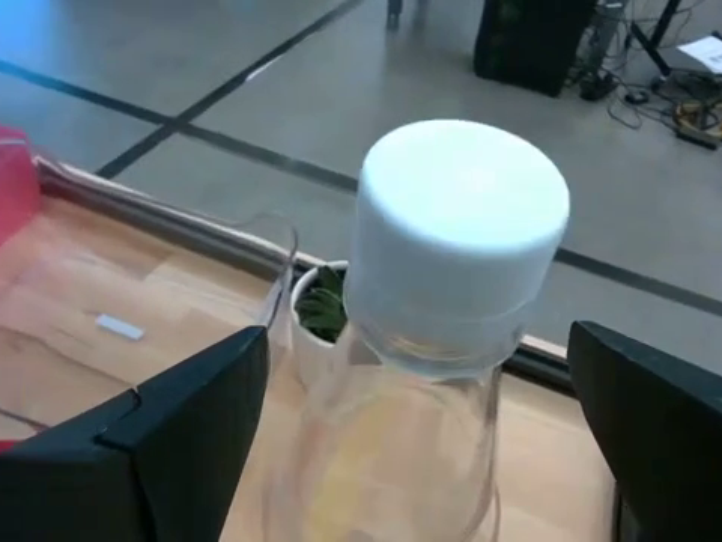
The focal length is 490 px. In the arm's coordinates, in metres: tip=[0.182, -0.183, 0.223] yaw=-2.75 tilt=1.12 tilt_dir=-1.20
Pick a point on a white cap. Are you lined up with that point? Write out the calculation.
White cap: pixel (465, 196)
Going straight down, the gripper lands at: (431, 350)
Error right in the picture ≈ -0.003 m
Error up in the picture ≈ -0.011 m, ignoring height (the point only appears above the landing spot because of the viewpoint)
Picture right, in the arm's axes = (cos(yaw), sin(yaw)) = (cos(-2.75), sin(-2.75)) = (-0.924, -0.382)
Picture up, in the arm's axes = (-sin(yaw), cos(yaw)) = (0.382, -0.924)
Move = error right · picture right + error up · picture up = -0.003 · (-0.924, -0.382) + (-0.011) · (0.382, -0.924) = (-0.001, 0.011) m
Target = tip + move = (0.182, -0.183) + (-0.001, 0.011) = (0.181, -0.172) m
Distance to move = √((-0.001)² + 0.011²) = 0.011 m
Lined up (within 0.02 m)? 0.011 < 0.02, so yes
